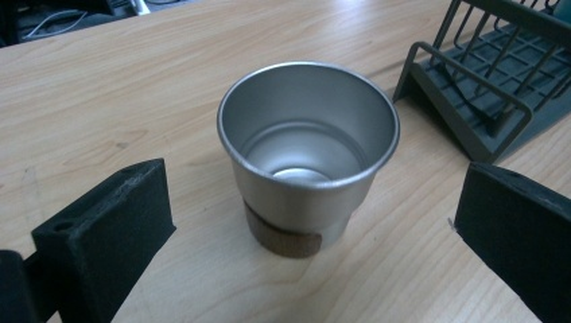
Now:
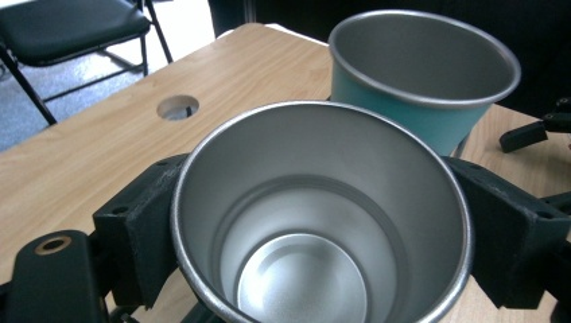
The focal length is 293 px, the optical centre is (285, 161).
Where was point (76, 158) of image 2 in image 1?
out of view
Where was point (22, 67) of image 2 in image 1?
out of view
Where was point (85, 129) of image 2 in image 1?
out of view
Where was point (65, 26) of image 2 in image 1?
out of view
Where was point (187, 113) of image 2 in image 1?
out of view
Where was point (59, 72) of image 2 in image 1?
out of view
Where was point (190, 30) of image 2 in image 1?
out of view
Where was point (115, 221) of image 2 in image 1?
on the gripper
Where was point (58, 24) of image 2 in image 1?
out of view
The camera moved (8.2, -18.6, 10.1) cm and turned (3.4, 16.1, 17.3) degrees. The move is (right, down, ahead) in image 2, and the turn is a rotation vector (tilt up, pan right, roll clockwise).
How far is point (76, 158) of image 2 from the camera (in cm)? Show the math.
Match in image 1: out of view, so can't triangulate
Depth ≈ 29.4 cm
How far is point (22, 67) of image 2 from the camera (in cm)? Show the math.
Match in image 1: out of view, so can't triangulate
Depth ≈ 144.4 cm
